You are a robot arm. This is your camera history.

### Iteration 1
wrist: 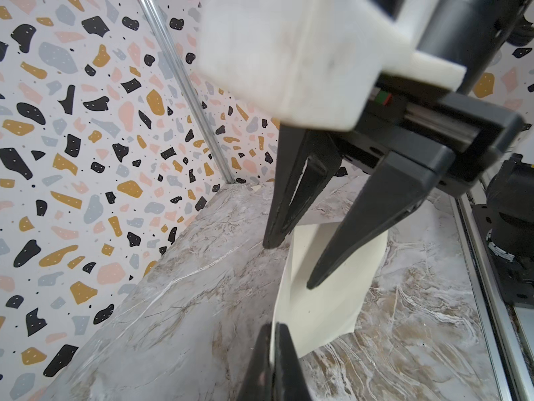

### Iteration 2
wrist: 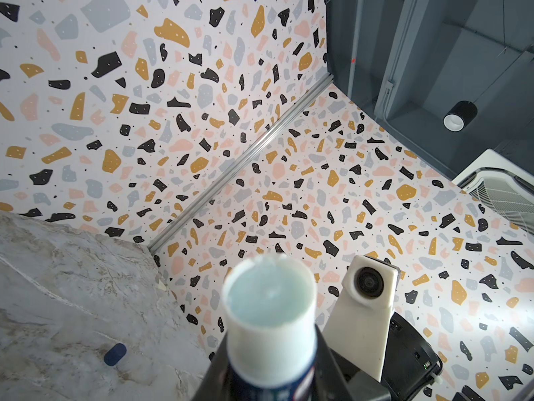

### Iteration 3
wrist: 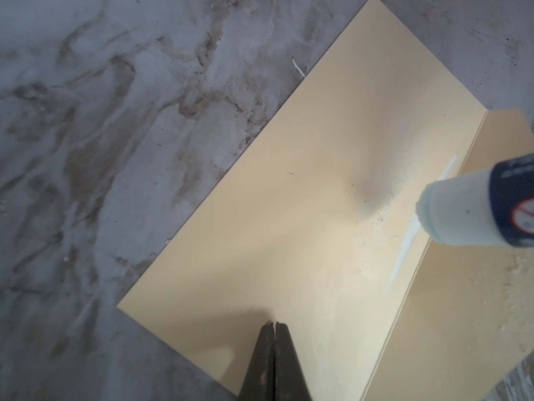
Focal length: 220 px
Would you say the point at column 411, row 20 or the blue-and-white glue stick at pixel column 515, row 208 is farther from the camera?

the point at column 411, row 20

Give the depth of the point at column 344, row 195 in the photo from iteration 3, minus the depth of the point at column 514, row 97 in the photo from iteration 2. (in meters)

-1.927m

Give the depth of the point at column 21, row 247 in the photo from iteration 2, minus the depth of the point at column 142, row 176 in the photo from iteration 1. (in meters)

-0.206m

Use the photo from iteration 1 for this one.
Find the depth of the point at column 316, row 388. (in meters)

approx. 0.293m

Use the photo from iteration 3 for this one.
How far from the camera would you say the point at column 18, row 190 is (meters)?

approx. 0.090m

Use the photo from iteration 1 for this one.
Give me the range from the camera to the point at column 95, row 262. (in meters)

approx. 0.544m

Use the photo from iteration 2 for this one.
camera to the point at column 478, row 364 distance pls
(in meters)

approx. 0.547m

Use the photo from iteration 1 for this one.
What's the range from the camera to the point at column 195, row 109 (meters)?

approx. 0.798m

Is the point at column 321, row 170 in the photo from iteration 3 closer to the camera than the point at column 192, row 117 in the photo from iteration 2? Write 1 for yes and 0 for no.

1

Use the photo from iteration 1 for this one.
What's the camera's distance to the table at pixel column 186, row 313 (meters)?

approx. 0.467m

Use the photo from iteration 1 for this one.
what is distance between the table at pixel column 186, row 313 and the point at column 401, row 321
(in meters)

approx. 0.400m

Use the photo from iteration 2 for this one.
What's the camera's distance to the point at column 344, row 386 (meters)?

approx. 0.059m

